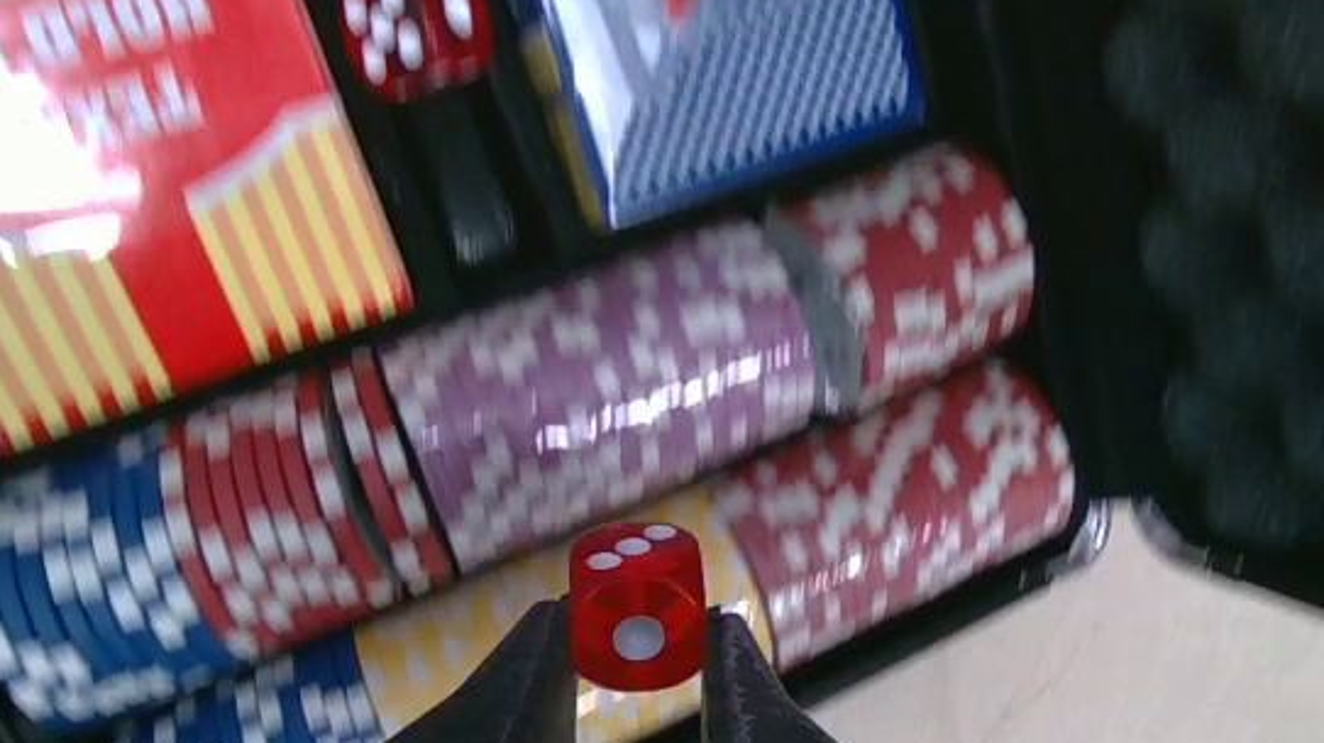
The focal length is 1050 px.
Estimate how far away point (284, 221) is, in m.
0.158
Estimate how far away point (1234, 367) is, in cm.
19.7
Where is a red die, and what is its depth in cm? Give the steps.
Position in the image: (636, 604)
Endpoints: (638, 524), (638, 692)
Size in the image = 692 − 524 = 168 px
Physical size ≈ 2.3 cm
Depth = focal length × physical size ÷ size in the image = 1050 × 2.3 ÷ 168 = 14.4 cm
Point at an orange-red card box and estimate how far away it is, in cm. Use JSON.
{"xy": [59, 128], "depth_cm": 14.5}
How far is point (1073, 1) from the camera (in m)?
0.185
